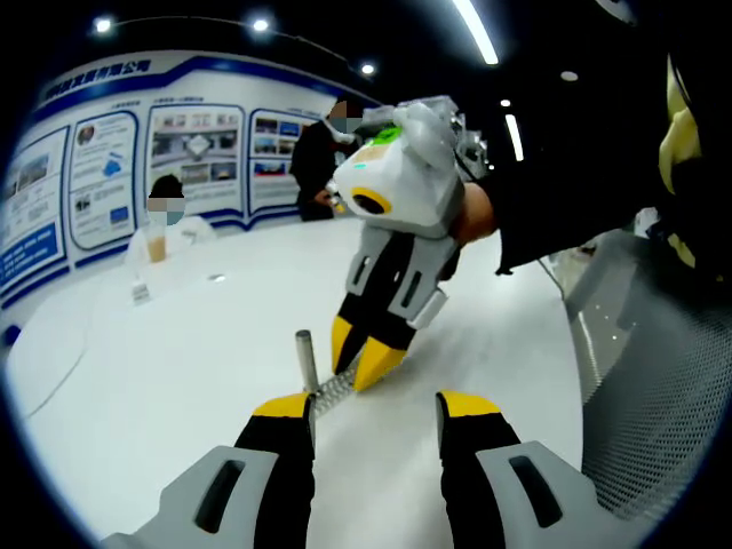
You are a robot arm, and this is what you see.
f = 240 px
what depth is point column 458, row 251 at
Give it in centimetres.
~15.9 centimetres.
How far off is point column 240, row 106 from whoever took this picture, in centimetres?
~158.7 centimetres.
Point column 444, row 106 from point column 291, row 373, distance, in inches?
~100.7 inches.
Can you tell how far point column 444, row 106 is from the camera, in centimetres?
~185.0 centimetres.
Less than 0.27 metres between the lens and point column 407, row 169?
Yes.
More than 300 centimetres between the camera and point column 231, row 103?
No.
